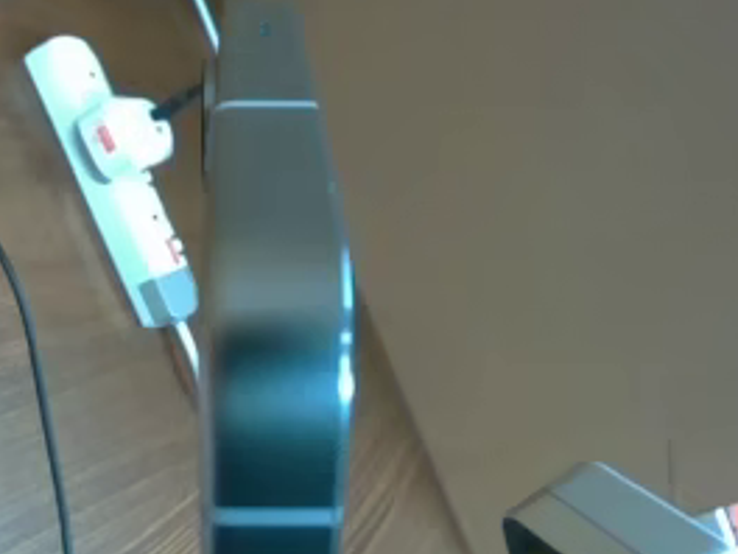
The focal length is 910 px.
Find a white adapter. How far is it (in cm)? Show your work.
Position in the image: (113, 138)
Opposite edges: (71, 36), (191, 313)
Size in pixels = sqrt((191 - 71)^2 + (313 - 36)^2) = 302 px
Actual size: about 20.4 cm
Distance from the camera = focal length * actual size / size in pixels = 910 * 20.4 / 302 = 61.5 cm
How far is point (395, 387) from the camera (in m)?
0.991
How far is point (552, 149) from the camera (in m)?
0.899
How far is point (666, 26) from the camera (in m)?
0.842
